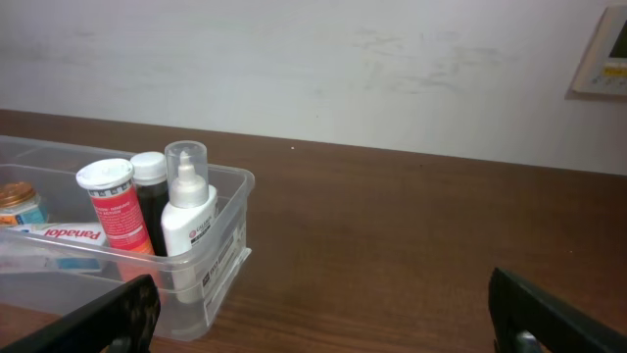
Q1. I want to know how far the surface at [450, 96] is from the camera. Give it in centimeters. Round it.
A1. Approx. 56 centimeters

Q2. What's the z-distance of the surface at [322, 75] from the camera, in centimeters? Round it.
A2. Approx. 58 centimeters

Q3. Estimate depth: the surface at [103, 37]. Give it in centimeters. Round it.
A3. Approx. 60 centimeters

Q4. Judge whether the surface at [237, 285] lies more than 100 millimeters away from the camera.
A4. Yes

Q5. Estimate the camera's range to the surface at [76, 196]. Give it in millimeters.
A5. Approx. 355 millimeters

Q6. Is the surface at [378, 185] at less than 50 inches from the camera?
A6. Yes

